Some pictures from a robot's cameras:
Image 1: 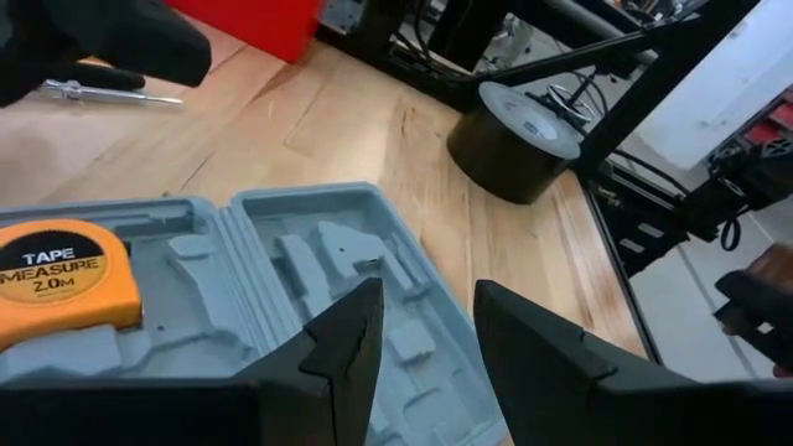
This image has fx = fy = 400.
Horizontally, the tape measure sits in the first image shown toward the left.
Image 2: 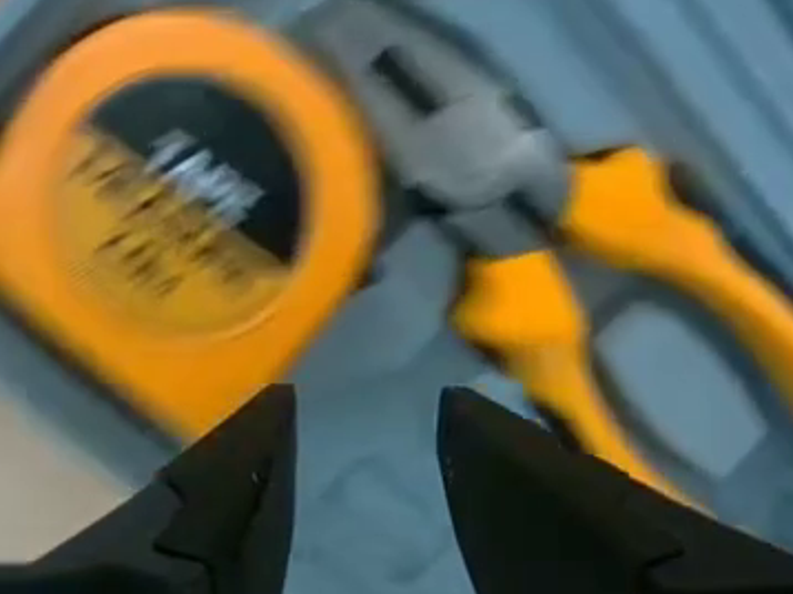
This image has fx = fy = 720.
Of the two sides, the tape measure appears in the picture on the left.
